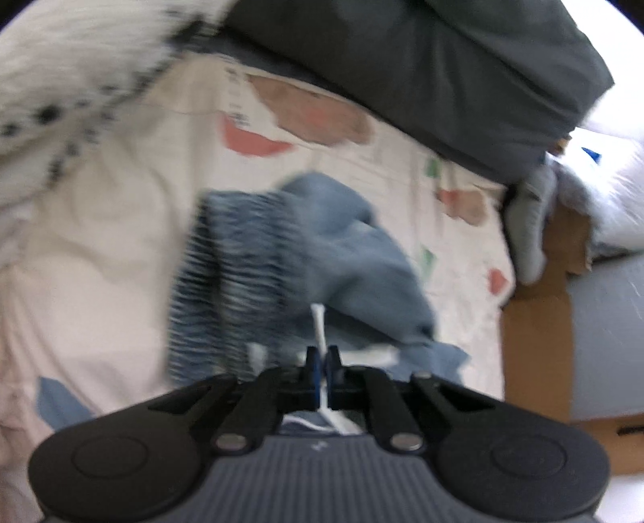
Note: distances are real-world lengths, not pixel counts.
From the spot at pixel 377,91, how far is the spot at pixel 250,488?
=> 44.9cm
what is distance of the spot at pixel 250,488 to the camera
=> 4.4cm
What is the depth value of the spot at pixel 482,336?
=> 49.4cm
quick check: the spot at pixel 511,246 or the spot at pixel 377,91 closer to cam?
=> the spot at pixel 377,91
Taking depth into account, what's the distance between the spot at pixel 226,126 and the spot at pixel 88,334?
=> 20.1cm
